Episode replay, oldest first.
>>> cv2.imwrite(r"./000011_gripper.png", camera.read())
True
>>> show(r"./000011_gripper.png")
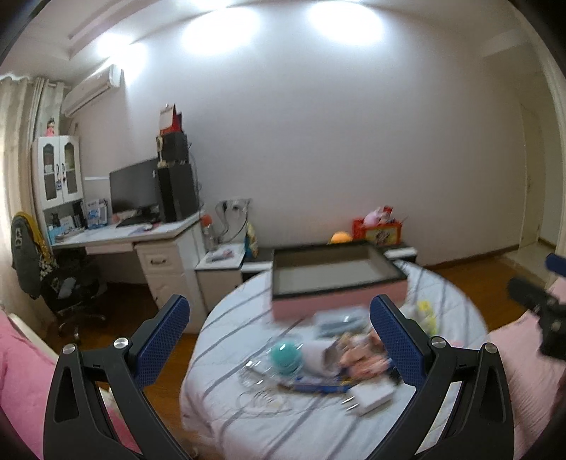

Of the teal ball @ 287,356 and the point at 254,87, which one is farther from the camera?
point at 254,87
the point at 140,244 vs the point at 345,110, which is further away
point at 345,110
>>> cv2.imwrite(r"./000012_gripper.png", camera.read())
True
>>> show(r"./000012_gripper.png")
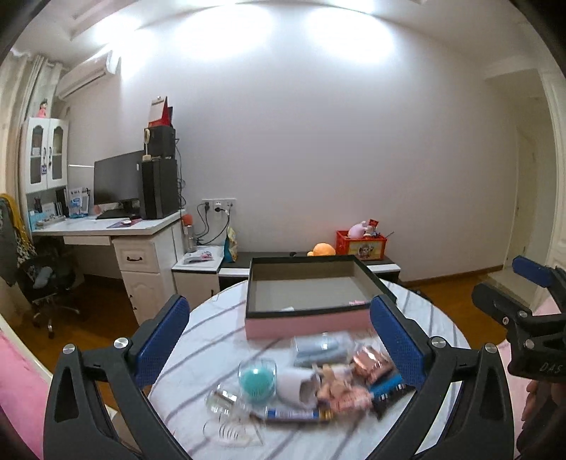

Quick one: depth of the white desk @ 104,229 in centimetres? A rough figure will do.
98
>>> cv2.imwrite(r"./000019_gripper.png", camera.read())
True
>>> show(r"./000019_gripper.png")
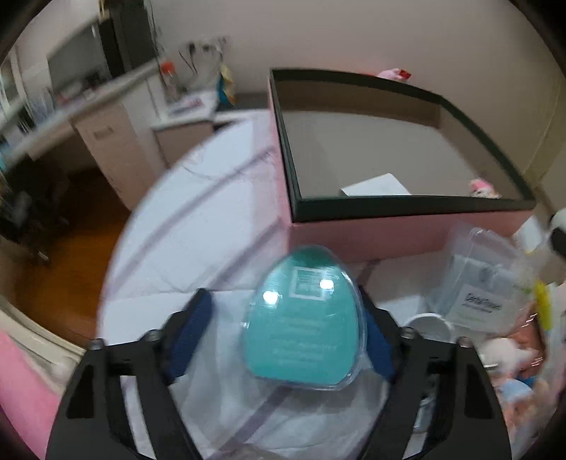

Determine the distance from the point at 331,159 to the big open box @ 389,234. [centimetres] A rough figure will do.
11
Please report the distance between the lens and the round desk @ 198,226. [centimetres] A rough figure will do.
15
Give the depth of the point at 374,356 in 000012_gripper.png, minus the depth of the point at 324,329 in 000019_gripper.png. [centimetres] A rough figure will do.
16
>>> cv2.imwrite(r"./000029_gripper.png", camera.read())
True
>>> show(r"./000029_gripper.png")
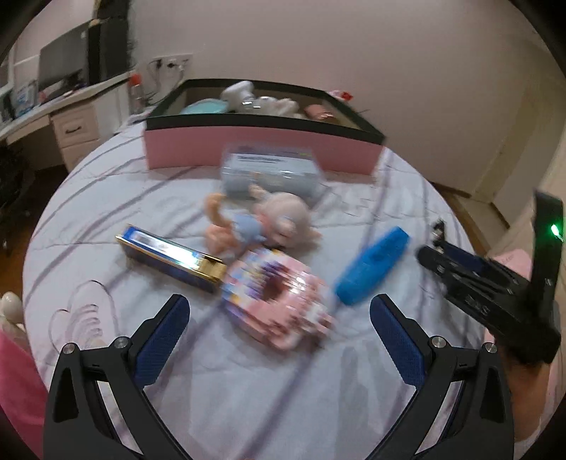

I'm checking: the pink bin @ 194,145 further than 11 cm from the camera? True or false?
True
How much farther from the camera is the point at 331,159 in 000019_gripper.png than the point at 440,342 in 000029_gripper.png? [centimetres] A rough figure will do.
13
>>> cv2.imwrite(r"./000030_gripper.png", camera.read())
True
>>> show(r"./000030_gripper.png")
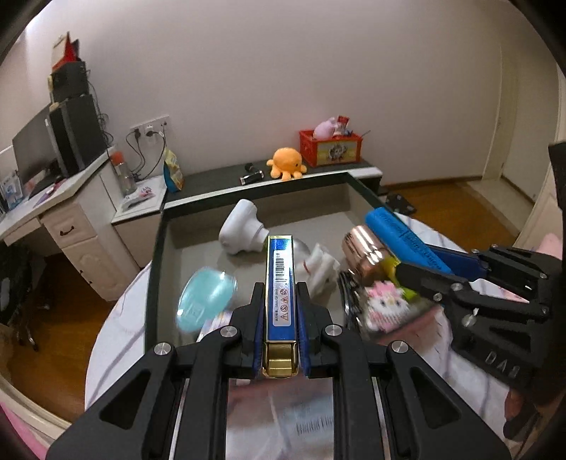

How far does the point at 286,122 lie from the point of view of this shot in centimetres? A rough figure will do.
116
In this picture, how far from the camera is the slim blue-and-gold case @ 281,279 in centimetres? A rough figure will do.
11
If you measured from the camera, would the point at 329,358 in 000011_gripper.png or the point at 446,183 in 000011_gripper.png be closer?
point at 329,358 in 000011_gripper.png
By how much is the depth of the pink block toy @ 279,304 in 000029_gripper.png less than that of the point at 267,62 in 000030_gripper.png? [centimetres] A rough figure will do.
80
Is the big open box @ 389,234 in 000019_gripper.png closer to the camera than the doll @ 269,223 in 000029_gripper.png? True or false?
True
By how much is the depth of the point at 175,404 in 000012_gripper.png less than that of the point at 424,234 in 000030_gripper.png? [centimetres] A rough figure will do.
8
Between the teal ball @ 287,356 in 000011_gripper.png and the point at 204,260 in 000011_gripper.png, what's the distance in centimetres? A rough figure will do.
124
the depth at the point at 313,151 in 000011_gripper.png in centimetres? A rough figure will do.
145
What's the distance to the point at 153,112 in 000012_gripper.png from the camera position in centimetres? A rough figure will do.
108
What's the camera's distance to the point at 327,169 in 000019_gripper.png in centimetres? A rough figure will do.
18
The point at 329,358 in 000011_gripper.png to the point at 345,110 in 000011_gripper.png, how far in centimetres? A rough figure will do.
159
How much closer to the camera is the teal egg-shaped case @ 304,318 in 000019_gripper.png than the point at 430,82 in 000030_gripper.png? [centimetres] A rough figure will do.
101
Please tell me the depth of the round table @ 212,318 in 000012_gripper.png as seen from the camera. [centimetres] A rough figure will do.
39
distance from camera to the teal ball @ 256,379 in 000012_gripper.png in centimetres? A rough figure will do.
23
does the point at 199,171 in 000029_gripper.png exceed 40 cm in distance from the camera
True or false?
False
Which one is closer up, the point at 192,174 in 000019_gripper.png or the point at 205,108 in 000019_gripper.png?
point at 192,174 in 000019_gripper.png
